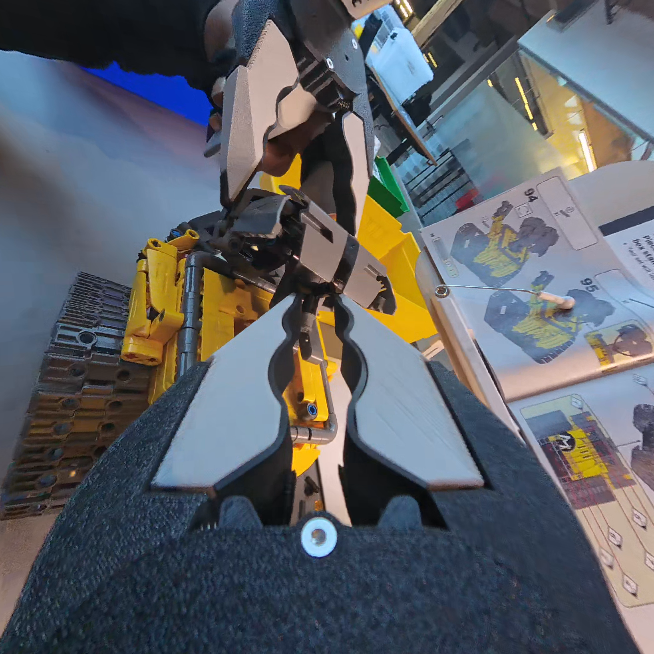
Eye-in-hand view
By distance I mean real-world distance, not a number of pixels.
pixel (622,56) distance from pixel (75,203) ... 5.56 m
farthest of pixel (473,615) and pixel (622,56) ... pixel (622,56)
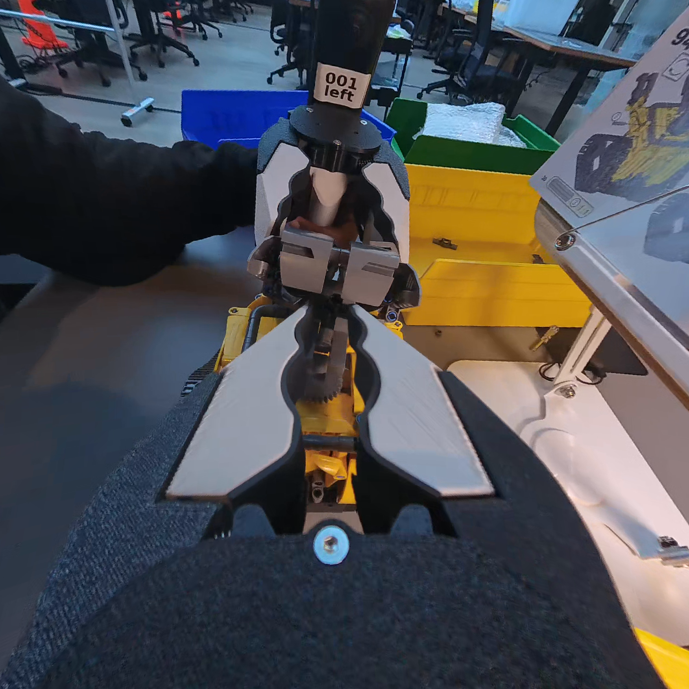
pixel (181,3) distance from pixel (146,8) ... 0.48 m
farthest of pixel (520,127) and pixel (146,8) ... pixel (146,8)
